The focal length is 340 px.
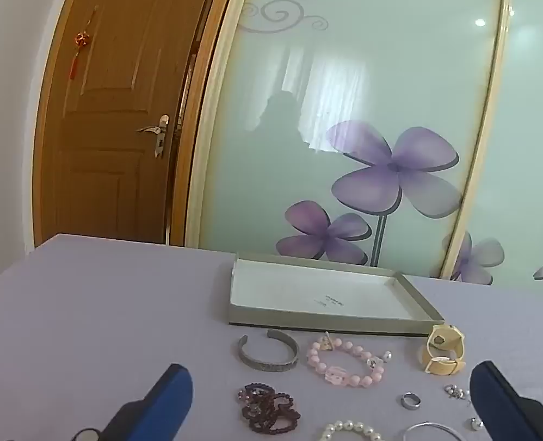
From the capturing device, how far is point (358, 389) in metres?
0.296

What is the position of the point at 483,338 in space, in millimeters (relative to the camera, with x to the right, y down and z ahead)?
(324, 176, 416)

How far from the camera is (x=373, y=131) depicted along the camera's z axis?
905 millimetres

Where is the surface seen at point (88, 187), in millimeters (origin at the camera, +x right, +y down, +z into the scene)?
(-891, -190, 1448)

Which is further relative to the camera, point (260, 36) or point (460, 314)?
point (260, 36)

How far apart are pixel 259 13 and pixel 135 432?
97.8cm

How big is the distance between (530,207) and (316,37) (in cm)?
99.1

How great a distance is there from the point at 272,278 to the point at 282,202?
450mm

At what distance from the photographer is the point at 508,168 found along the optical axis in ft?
3.141

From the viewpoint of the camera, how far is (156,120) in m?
1.366

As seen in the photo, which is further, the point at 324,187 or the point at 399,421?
the point at 324,187

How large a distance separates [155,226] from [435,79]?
1258 mm

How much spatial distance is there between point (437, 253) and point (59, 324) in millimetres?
1054

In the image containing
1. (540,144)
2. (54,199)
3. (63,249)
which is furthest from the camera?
(54,199)

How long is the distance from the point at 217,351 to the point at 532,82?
1299 millimetres

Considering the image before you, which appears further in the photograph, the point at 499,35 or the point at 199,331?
the point at 499,35

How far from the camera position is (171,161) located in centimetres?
140.6

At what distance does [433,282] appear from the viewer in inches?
25.09

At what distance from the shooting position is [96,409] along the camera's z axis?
0.225 meters

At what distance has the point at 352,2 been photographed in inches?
31.68

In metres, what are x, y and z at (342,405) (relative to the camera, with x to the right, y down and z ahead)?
(0.062, 0.172, 0.271)

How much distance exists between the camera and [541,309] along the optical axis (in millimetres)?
563

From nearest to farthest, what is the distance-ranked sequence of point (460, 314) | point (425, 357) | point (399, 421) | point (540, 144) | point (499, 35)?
point (399, 421), point (425, 357), point (460, 314), point (499, 35), point (540, 144)
